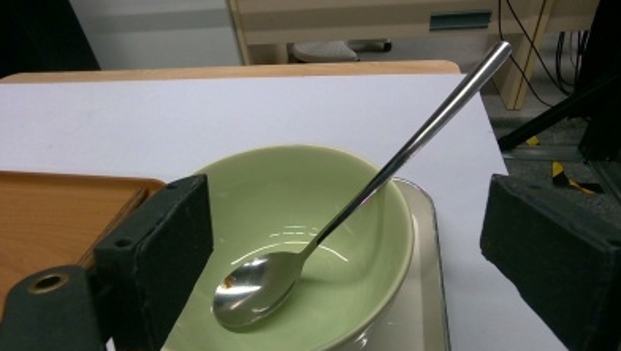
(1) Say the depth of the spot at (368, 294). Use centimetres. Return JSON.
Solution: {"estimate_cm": 16.6}
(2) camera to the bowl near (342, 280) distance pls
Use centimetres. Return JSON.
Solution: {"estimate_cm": 18.2}
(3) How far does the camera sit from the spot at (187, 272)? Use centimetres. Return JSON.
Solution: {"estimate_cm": 8.2}
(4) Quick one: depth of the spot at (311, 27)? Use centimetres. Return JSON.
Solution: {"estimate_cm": 137.7}
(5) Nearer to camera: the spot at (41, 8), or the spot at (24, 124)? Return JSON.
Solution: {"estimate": "spot at (24, 124)"}
